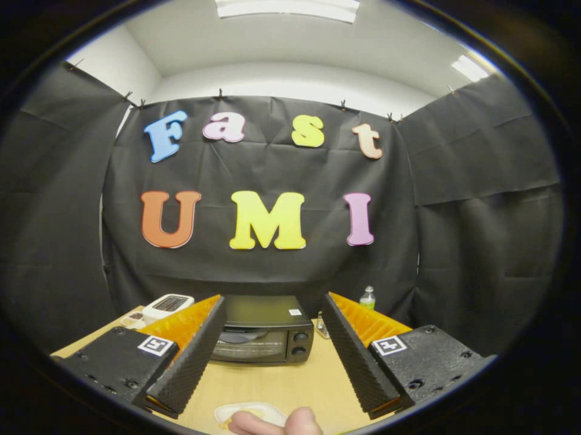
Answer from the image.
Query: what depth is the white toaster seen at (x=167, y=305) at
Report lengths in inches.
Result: 18.8
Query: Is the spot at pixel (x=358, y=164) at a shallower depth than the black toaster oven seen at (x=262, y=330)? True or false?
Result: False.
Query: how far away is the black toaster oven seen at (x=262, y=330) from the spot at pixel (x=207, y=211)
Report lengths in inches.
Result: 25.8
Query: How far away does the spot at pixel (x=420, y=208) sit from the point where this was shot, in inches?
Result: 41.6
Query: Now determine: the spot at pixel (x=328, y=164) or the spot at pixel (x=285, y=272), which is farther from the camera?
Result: spot at pixel (x=328, y=164)
